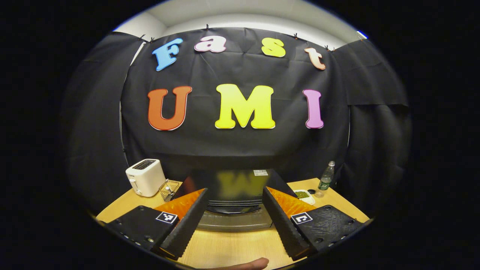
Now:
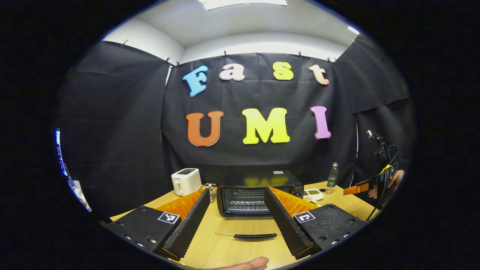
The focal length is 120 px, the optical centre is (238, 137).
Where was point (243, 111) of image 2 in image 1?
[218, 87]
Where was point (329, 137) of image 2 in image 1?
[321, 128]
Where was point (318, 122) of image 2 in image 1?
[311, 109]
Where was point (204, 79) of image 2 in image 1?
[176, 52]
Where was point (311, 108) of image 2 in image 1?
[303, 91]
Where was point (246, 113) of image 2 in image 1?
[221, 90]
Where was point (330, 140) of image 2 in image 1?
[321, 130]
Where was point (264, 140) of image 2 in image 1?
[243, 124]
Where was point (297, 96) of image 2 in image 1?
[287, 76]
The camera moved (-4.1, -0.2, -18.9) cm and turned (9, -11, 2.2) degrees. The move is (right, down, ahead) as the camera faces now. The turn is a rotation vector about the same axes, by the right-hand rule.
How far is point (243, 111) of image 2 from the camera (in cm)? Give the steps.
Same point in image 1: (218, 87)
Lens distortion: too large to triangulate
Estimated depth ≈ 87.4 cm
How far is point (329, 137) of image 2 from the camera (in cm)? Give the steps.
Same point in image 1: (321, 128)
Lens distortion: too large to triangulate
Estimated depth ≈ 74.6 cm
